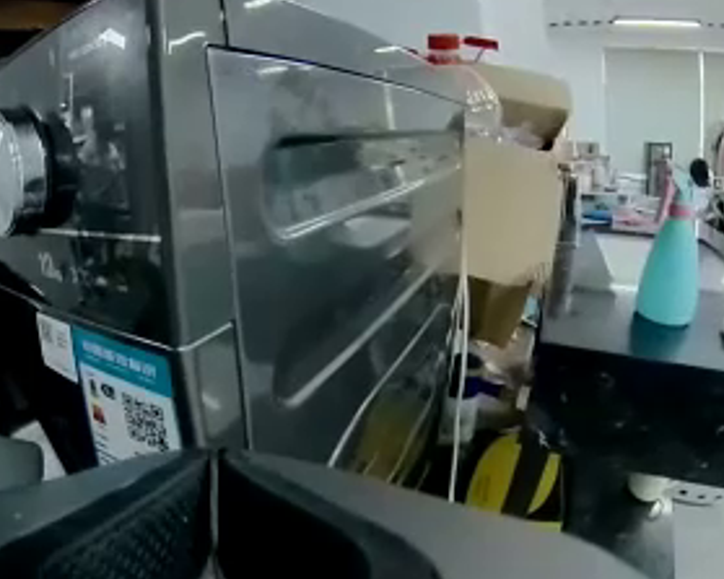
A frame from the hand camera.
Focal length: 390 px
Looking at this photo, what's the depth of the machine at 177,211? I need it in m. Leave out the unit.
0.114
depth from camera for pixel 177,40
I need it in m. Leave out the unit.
0.101
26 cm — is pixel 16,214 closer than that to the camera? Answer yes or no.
Yes.
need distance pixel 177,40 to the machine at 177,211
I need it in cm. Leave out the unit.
5.8
